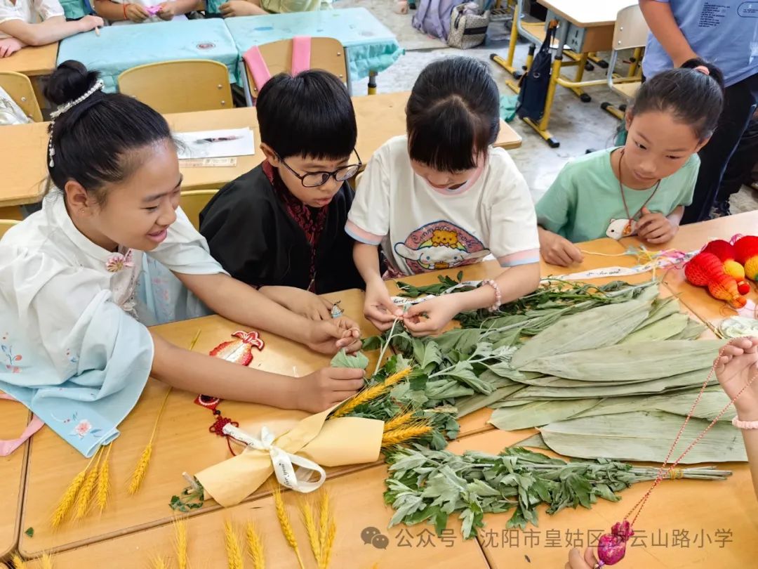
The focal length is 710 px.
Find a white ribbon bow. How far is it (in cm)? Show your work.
Pixel: (282, 461)
Endpoints: (227, 423), (320, 486)
Apparent size = √((320 - 227)² + (486 - 423)²) = 112 px
Physical size ≈ 14.7 cm
Distance from the camera = focal length · physical size / apparent size = 710 · 14.7 / 112 = 93.2 cm
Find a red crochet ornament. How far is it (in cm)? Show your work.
Pixel: (234, 357)
Endpoints: (213, 433), (243, 332)
Apparent size = √((243 - 213)² + (433 - 332)²) = 105 px
Physical size ≈ 16.3 cm
Distance from the camera = focal length · physical size / apparent size = 710 · 16.3 / 105 = 110.2 cm
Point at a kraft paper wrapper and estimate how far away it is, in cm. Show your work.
Pixel: (295, 442)
Endpoints: (203, 485), (384, 424)
Apparent size = √((384 - 203)² + (485 - 424)²) = 191 px
Physical size ≈ 25.1 cm
Distance from the camera = focal length · physical size / apparent size = 710 · 25.1 / 191 = 93.3 cm
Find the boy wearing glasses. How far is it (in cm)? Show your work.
Pixel: (293, 198)
Endpoints: (277, 301), (311, 70)
Apparent size = √((311 - 277)² + (301 - 70)²) = 233 px
Physical size ≈ 40.4 cm
Distance from the camera = focal length · physical size / apparent size = 710 · 40.4 / 233 = 123.1 cm
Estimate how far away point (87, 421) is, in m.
0.986
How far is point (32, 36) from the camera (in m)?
2.222
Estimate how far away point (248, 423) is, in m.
1.007
